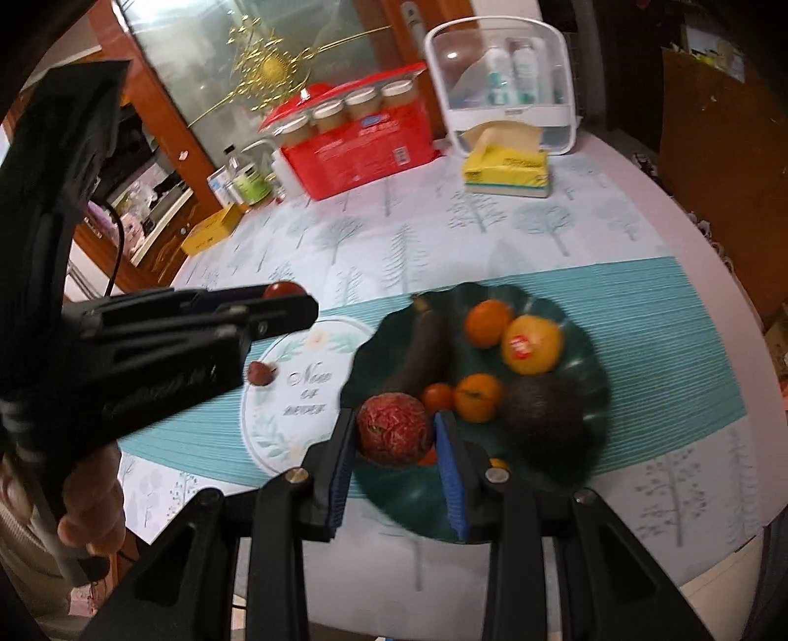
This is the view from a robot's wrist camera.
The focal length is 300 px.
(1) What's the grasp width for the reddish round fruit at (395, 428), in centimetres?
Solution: around 2.6 centimetres
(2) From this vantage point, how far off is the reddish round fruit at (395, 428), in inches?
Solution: around 3.9 inches
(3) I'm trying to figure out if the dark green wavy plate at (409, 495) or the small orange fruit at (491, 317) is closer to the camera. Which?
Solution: the dark green wavy plate
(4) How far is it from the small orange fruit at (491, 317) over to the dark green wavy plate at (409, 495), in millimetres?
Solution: around 162 millimetres
